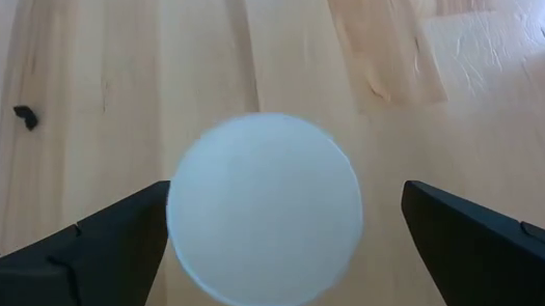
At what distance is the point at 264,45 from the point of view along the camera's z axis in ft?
0.568

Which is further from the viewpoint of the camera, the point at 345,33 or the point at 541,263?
the point at 345,33

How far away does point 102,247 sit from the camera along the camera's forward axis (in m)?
0.066

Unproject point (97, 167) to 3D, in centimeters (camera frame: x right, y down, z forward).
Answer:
(-8.0, 0.7, 15.1)

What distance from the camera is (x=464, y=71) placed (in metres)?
0.169

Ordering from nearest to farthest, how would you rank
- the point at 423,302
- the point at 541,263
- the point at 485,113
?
the point at 541,263, the point at 423,302, the point at 485,113

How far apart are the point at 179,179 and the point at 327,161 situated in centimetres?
3.7

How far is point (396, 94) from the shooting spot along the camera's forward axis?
0.164 metres

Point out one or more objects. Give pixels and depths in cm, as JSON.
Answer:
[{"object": "capped bottle", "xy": [264, 211], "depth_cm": 8.1}]

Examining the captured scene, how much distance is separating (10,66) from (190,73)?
0.309 ft

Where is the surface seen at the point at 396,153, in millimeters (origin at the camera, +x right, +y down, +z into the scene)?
(56, 0, 154)

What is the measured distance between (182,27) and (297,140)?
0.124 m

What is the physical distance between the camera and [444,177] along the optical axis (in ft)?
0.494

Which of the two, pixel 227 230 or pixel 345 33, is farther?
pixel 345 33

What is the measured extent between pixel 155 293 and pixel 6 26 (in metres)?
0.164

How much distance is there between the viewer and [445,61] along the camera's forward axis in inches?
6.71

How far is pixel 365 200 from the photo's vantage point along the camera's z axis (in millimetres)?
147

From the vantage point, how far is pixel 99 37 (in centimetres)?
17.4
